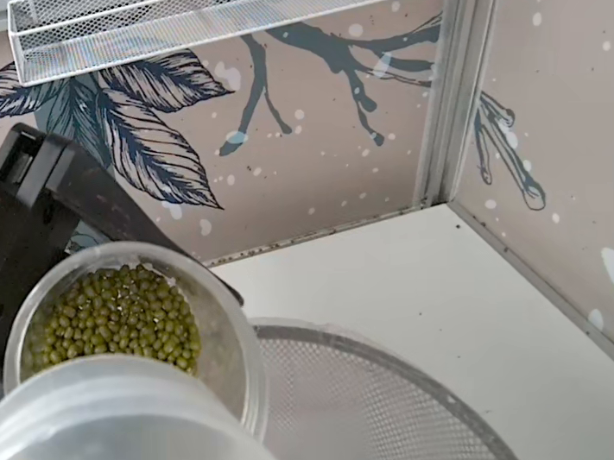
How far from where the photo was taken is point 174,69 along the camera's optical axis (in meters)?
0.70

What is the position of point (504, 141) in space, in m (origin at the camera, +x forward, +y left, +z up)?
(0.854, -0.227, 0.101)

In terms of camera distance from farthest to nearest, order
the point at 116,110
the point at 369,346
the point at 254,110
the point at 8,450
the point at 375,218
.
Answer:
the point at 375,218 → the point at 254,110 → the point at 116,110 → the point at 369,346 → the point at 8,450

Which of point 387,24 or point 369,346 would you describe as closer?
point 369,346

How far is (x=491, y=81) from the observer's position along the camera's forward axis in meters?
0.85

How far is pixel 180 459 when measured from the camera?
3.24 inches

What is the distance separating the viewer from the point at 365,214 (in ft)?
3.17

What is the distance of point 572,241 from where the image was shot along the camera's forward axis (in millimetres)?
798

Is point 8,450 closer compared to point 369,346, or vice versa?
point 8,450

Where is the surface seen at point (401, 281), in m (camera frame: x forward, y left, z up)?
(0.799, -0.105, -0.061)

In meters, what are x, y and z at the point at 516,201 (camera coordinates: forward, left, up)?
(0.858, -0.243, 0.032)

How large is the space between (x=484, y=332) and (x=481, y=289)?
0.07 m

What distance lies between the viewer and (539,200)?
0.83 meters

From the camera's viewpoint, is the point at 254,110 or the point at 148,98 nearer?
the point at 148,98

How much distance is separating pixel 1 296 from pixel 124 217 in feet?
0.18

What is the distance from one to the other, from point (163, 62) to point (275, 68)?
0.15 m

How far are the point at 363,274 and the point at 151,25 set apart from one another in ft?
1.31

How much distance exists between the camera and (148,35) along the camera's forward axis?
1.907 feet

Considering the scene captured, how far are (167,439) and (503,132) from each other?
32.24 inches

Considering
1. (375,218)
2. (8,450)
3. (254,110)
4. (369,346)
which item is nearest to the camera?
(8,450)

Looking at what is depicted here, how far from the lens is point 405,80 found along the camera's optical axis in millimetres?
860

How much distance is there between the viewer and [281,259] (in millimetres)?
819

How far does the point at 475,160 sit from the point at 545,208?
0.12 m
